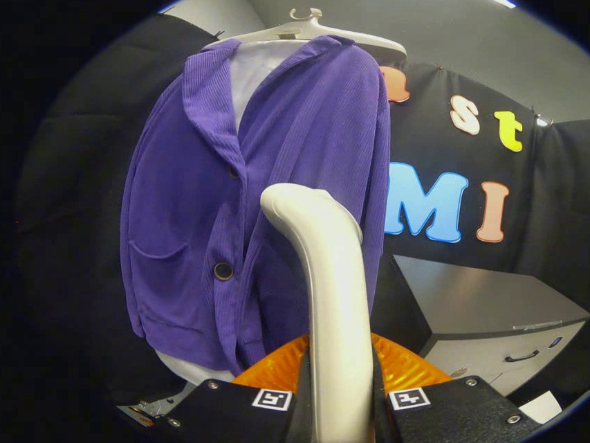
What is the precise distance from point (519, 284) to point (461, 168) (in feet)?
1.93

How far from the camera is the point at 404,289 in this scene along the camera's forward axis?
33.9cm

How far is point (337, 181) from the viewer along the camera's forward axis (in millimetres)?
237

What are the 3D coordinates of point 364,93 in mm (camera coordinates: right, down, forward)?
(72, -179, 223)

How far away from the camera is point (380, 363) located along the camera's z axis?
0.08 meters

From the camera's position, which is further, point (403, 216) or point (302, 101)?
point (403, 216)

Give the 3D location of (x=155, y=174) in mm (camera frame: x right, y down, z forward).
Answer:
(-191, -75, 258)

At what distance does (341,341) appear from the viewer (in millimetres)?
93

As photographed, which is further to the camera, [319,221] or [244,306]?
[244,306]

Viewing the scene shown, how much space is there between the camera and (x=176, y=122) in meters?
0.24

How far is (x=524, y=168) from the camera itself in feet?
2.08

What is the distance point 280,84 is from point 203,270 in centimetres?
26.1

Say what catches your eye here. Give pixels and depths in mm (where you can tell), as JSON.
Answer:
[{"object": "white shirt", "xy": [254, 68]}, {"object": "purple ribbed cardigan", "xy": [215, 207], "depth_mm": 242}, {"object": "garment steamer", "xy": [334, 304], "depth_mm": 106}, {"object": "white hanger", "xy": [312, 30]}, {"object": "grey cabinet", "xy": [486, 311], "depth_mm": 233}, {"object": "white paper scrap", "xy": [541, 405]}]

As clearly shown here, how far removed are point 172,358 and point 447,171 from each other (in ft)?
3.39

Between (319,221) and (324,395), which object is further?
(319,221)

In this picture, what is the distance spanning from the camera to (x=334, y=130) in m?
0.23

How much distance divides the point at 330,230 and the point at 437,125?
92.4 centimetres

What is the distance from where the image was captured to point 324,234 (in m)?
0.13
